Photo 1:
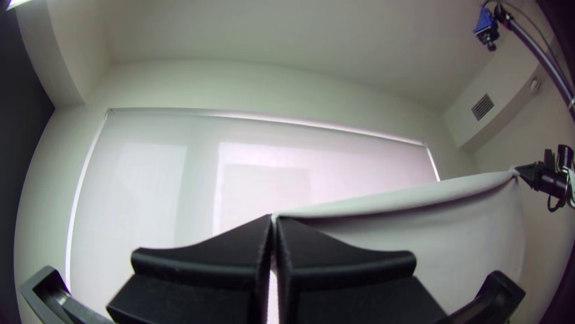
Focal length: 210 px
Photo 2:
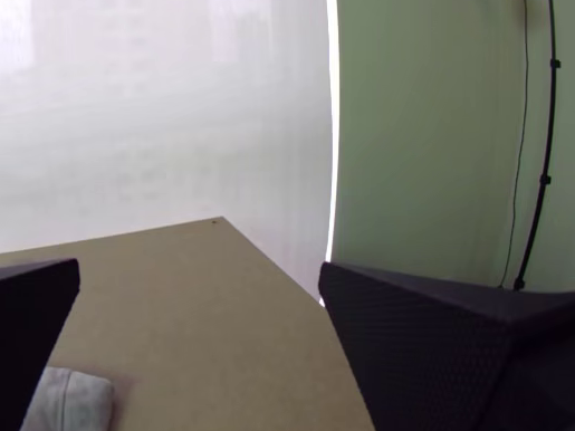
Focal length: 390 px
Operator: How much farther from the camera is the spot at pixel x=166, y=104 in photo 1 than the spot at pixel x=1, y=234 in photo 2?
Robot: 361 millimeters
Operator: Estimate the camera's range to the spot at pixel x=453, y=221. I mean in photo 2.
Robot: approx. 1071 millimeters
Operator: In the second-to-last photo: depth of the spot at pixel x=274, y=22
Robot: approx. 830 millimeters
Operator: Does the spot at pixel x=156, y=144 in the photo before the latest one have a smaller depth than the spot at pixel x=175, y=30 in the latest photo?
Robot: no
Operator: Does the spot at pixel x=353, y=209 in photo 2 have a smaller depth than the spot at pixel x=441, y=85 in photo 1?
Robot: yes
